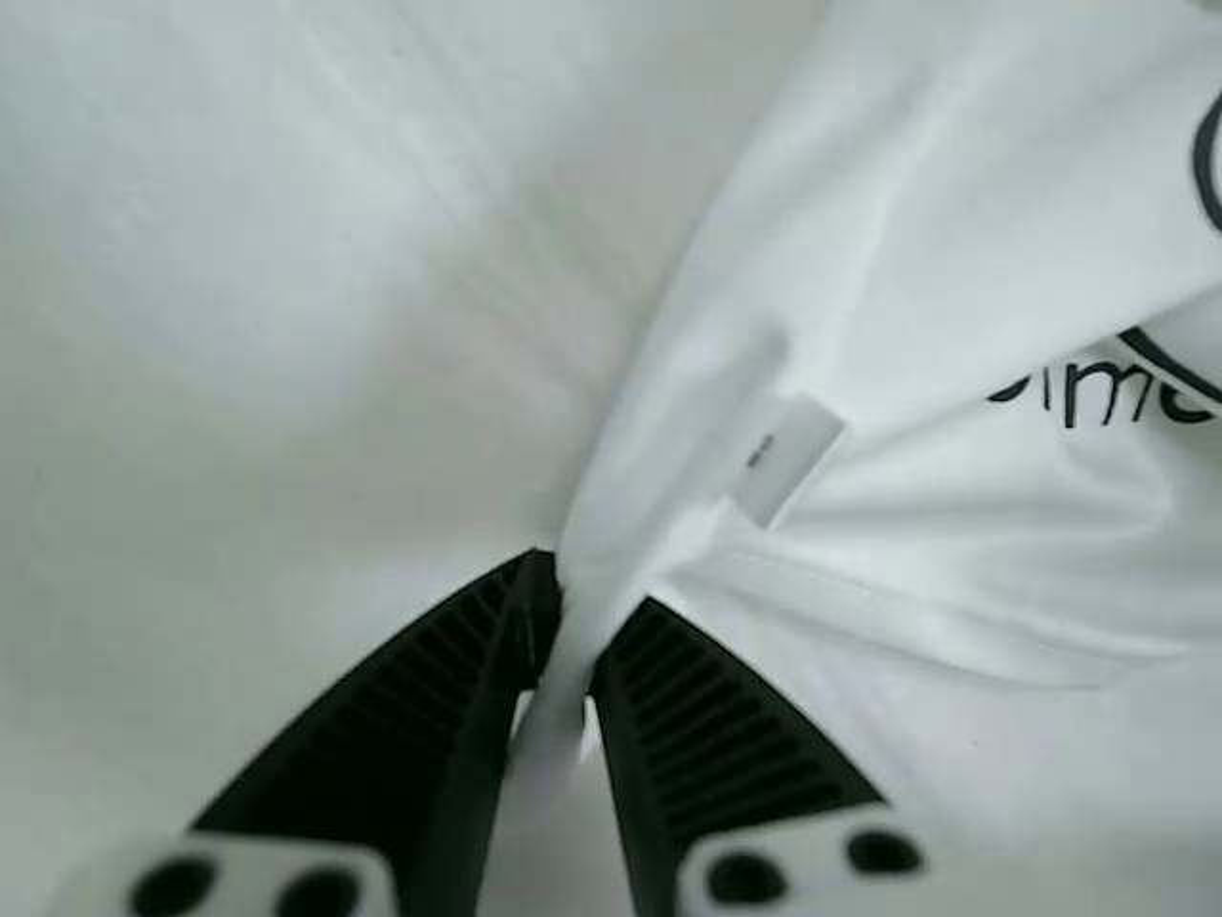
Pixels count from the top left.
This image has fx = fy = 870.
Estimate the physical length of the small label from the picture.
Around 23 mm.
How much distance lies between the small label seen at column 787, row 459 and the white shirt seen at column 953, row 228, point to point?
Around 50 mm.
